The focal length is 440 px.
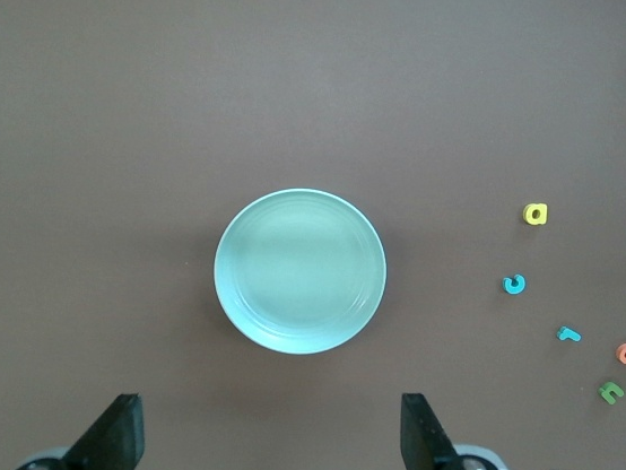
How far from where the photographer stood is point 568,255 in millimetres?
538

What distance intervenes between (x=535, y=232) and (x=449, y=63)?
0.733 feet

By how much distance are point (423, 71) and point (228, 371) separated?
424 millimetres

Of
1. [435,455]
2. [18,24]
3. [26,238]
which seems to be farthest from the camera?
[26,238]

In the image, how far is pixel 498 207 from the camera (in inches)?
20.61

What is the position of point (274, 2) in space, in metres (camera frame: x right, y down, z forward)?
(-0.042, -0.248, 0.466)

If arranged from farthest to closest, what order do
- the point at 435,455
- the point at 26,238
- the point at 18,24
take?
the point at 26,238 > the point at 18,24 > the point at 435,455

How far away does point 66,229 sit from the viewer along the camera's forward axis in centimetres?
50.4

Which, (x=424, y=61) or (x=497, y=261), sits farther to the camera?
(x=497, y=261)

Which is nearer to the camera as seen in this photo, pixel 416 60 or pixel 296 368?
pixel 416 60

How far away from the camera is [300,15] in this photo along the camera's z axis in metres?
0.470

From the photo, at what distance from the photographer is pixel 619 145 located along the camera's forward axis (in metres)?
0.515

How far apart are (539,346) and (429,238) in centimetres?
20.3

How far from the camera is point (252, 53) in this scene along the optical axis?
0.475m

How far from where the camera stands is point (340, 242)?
0.520 m

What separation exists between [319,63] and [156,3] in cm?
18.4

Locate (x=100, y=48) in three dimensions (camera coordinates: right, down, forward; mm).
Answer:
(-232, -203, 467)

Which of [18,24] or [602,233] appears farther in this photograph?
[602,233]

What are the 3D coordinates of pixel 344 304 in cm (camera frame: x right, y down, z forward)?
(3.7, 8.5, 53.5)

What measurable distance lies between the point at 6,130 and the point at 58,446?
402 millimetres

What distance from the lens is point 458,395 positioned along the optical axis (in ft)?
1.863

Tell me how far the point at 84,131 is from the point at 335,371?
412 mm

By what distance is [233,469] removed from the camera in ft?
1.886
